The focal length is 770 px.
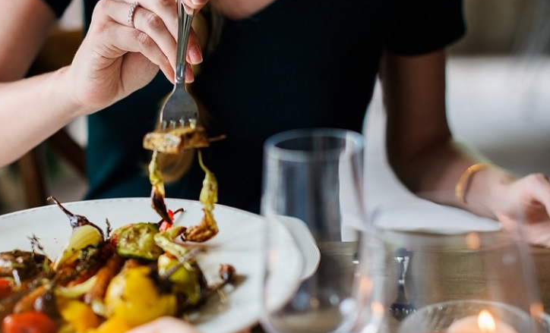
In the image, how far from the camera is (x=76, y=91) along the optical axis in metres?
0.89

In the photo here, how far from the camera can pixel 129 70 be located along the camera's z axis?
888 mm

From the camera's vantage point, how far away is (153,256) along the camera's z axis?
69 centimetres

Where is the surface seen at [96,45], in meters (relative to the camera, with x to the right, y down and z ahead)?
(-0.19, -0.13, 0.82)

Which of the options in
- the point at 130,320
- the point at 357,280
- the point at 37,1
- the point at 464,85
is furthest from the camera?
the point at 464,85

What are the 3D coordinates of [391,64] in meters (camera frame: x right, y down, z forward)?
(0.20, -0.18, 1.36)

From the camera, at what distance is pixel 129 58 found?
89cm

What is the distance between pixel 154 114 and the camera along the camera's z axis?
3.89 feet

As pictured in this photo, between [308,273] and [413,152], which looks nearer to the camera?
[308,273]

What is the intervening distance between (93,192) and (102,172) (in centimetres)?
4

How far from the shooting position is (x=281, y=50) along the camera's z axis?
3.96 feet

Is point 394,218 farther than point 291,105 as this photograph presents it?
No

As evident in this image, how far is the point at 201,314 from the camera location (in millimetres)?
622

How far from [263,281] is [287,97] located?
0.78m

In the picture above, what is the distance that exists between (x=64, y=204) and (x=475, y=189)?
1.80 feet

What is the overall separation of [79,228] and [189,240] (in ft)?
0.34

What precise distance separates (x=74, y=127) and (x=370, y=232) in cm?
282

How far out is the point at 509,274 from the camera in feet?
1.54

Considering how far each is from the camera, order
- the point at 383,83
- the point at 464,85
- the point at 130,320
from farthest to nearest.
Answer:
1. the point at 464,85
2. the point at 383,83
3. the point at 130,320

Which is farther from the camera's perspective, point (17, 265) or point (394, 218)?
point (17, 265)

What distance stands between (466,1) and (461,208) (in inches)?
181

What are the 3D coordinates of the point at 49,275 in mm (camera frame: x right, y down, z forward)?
(-193, 94, 660)

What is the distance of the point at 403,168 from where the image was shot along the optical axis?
1.34 meters
